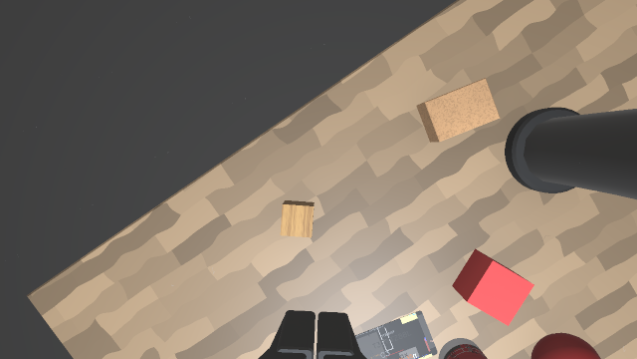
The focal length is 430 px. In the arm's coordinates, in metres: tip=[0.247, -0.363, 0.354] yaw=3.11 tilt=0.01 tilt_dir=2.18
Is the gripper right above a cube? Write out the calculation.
Cube: at (297, 218)
Where the gripper would land: (318, 202)
Error right in the image ≈ -0.022 m
Error up in the image ≈ -0.014 m
Image right, in the arm's axes = (cos(yaw), sin(yaw)) = (cos(3.11), sin(3.11)) = (-1.000, 0.032)
Image up, in the arm's axes = (-sin(yaw), cos(yaw)) = (-0.032, -1.000)
Move = error right · image right + error up · image up = -0.022 · (-1.000, 0.032) + (-0.014) · (-0.032, -1.000) = (0.022, 0.013) m
Goal = tip + move = (0.247, -0.363) + (0.022, 0.013) = (0.269, -0.350) m
Distance to move = √(0.022² + 0.013²) = 0.026 m
Lined up (within 0.02 m)? 0.026 ≥ 0.02, so no
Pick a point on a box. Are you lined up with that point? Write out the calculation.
Box: at (458, 111)
Where the gripper would land: (318, 202)
Error right in the image ≈ 0.134 m
Error up in the image ≈ 0.100 m
Image right, in the arm's axes = (cos(yaw), sin(yaw)) = (cos(3.11), sin(3.11)) = (-1.000, 0.032)
Image up, in the arm's axes = (-sin(yaw), cos(yaw)) = (-0.032, -1.000)
Move = error right · image right + error up · image up = 0.134 · (-1.000, 0.032) + 0.100 · (-0.032, -1.000) = (-0.137, -0.096) m
Goal = tip + move = (0.247, -0.363) + (-0.137, -0.096) = (0.110, -0.459) m
Distance to move = √((-0.137)² + (-0.096)²) = 0.167 m
Lined up (within 0.02 m)? 0.167 ≥ 0.02, so no
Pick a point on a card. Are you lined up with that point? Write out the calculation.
Card: at (398, 339)
Where the gripper would land: (318, 202)
Error right in the image ≈ 0.096 m
Error up in the image ≈ -0.151 m
Image right, in the arm's axes = (cos(yaw), sin(yaw)) = (cos(3.11), sin(3.11)) = (-1.000, 0.032)
Image up, in the arm's axes = (-sin(yaw), cos(yaw)) = (-0.032, -1.000)
Move = error right · image right + error up · image up = 0.096 · (-1.000, 0.032) + (-0.151) · (-0.032, -1.000) = (-0.091, 0.154) m
Goal = tip + move = (0.247, -0.363) + (-0.091, 0.154) = (0.156, -0.209) m
Distance to move = √((-0.091)² + 0.154²) = 0.179 m
Lined up (within 0.02 m)? 0.179 ≥ 0.02, so no
